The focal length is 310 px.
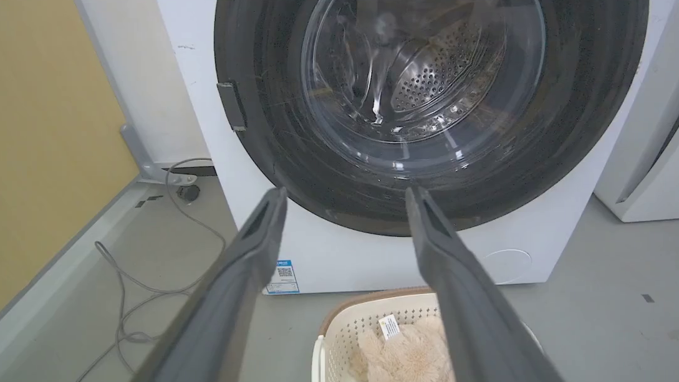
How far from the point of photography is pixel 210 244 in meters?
0.871

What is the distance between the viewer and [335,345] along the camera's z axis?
0.488m

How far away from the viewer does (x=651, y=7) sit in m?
0.307

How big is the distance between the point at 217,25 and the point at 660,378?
873mm

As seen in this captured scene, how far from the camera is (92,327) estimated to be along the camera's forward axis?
0.702 metres

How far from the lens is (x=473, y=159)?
0.445 metres

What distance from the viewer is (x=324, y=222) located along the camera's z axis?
1.755 ft

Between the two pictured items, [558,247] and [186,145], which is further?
[186,145]

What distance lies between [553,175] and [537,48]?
0.173 metres

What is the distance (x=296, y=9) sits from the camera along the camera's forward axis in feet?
1.134

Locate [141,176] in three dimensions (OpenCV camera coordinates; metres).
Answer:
(-0.684, -0.049, 1.063)

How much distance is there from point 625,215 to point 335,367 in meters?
0.824

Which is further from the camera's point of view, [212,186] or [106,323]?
[212,186]

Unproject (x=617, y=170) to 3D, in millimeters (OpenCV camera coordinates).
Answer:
(734, -53, 748)

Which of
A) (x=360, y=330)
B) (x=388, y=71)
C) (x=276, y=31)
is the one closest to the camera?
(x=276, y=31)

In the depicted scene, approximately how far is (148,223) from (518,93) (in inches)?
41.53

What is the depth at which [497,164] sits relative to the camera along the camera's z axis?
1.388 ft

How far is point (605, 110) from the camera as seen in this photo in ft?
1.130

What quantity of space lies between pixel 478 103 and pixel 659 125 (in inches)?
21.28

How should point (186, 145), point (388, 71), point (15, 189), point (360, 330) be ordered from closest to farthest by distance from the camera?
point (388, 71) → point (360, 330) → point (15, 189) → point (186, 145)

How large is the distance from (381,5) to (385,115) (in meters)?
0.152

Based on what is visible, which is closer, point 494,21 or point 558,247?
point 494,21

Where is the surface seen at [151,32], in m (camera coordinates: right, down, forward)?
(-0.532, -0.449, 0.844)
